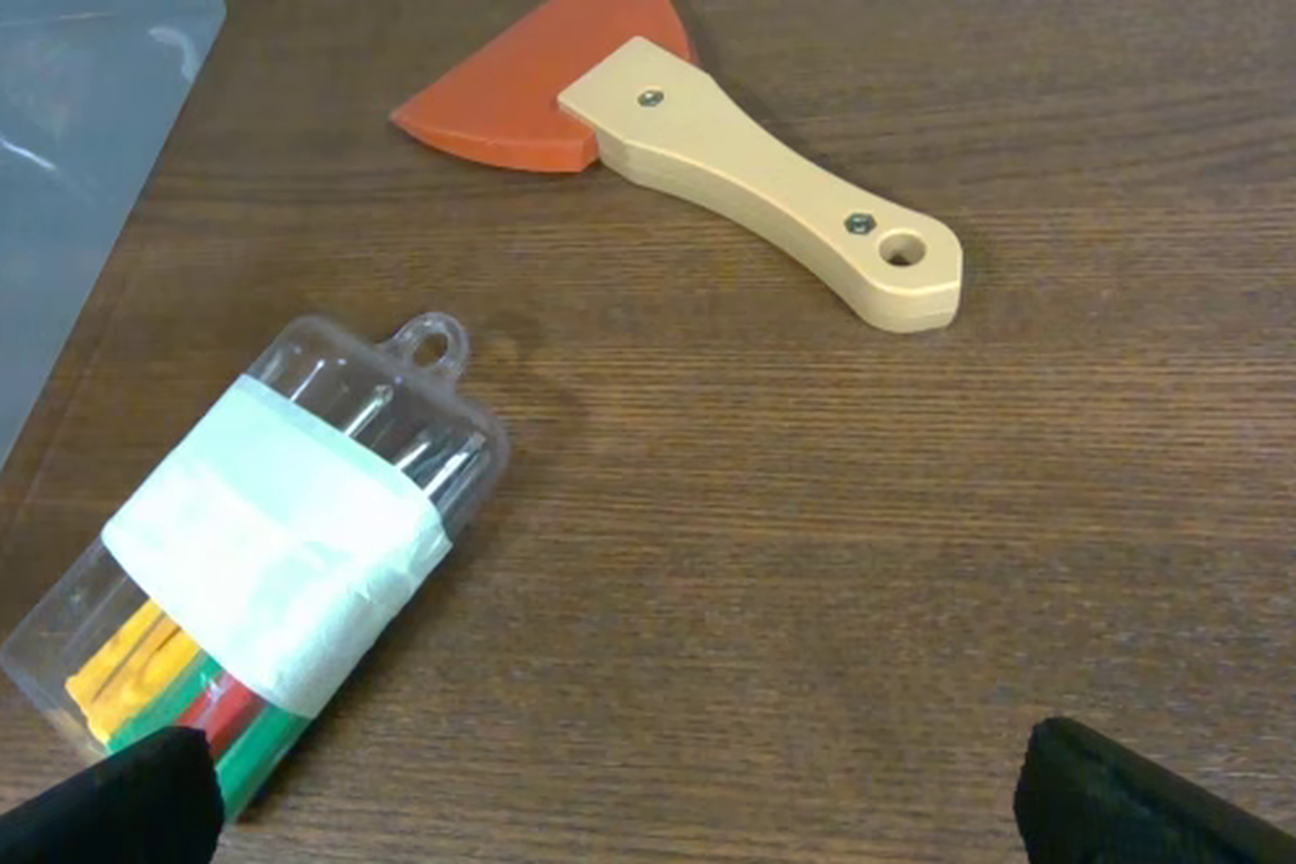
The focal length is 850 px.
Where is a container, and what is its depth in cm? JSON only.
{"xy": [209, 623], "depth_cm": 17.5}
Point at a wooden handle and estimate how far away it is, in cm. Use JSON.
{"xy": [688, 147], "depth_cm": 22.8}
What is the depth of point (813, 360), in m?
0.21
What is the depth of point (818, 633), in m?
0.18
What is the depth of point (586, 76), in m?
0.25
